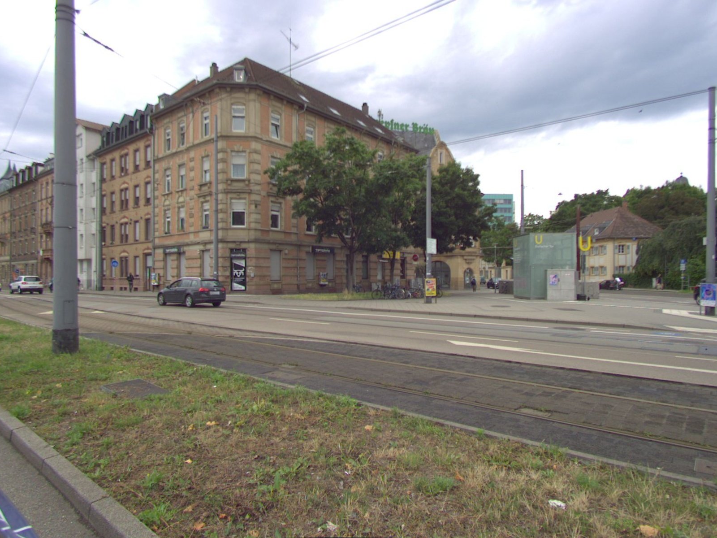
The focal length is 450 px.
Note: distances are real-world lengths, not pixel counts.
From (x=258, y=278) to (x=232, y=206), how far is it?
221 inches

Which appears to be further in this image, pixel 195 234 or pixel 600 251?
pixel 600 251

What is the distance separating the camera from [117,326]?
1374cm

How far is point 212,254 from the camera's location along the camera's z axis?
33.5 m

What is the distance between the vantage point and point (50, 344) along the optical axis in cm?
886

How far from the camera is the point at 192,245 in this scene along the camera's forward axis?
115 feet

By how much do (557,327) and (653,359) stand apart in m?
6.05

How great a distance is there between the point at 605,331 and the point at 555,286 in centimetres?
1469

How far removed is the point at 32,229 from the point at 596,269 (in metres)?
84.6

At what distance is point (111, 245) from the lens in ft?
147

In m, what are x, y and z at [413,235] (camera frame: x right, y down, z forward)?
(4.88, -2.93, 40.21)

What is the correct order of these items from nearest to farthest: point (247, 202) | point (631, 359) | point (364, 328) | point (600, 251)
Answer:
point (631, 359) < point (364, 328) < point (247, 202) < point (600, 251)

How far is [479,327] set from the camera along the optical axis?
13985mm

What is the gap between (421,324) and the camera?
14910mm

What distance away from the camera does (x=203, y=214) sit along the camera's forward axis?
114 ft

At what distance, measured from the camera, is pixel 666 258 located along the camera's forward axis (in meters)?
58.8

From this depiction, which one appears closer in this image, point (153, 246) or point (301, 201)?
point (301, 201)

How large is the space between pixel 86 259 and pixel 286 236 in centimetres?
2698

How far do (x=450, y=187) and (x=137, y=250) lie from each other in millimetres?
29700

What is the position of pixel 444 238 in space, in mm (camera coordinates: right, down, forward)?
(7287, -2497, 38524)

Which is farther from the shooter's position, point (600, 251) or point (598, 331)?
point (600, 251)

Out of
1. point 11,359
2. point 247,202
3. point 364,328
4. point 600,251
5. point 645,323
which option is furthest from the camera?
point 600,251

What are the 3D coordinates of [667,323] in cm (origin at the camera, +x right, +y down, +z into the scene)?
(1022, 175, 1527)
